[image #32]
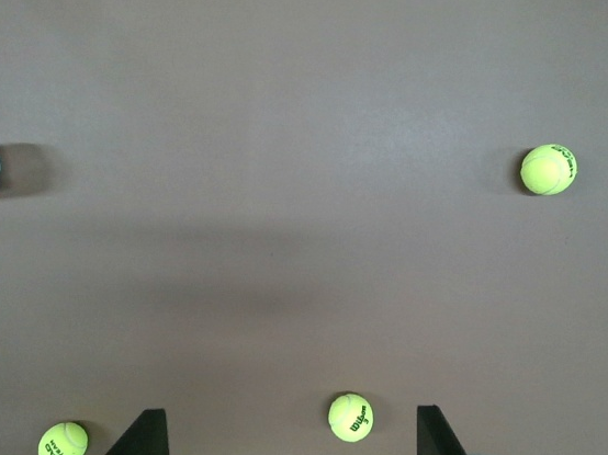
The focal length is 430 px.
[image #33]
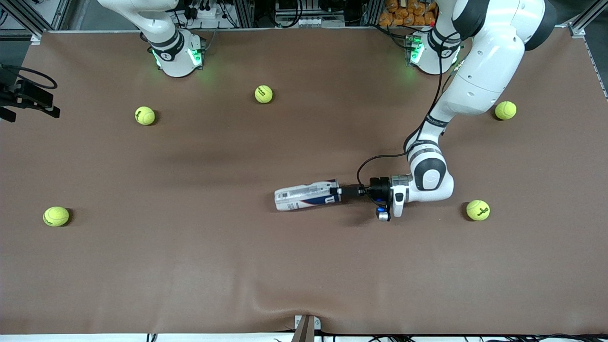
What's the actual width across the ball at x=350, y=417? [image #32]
roughly 69 mm
